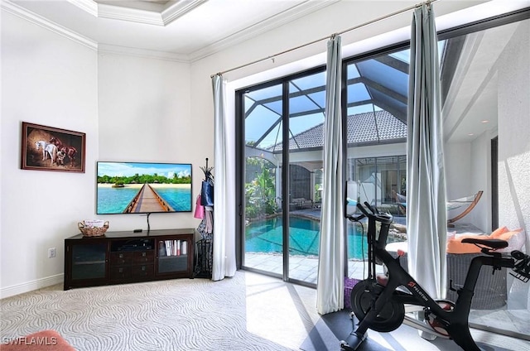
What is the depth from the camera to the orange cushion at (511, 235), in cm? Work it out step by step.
Opposite edges: (496, 237), (522, 230)
Actual size across the line of sight: about 21.5 cm
Size in the image = sqrt((522 - 496)^2 + (237 - 230)^2) = 27 px
Focal length: about 260 px
Distance from the camera = focal length * actual size / size in the image = 260 * 21.5 / 27 = 207.0 cm
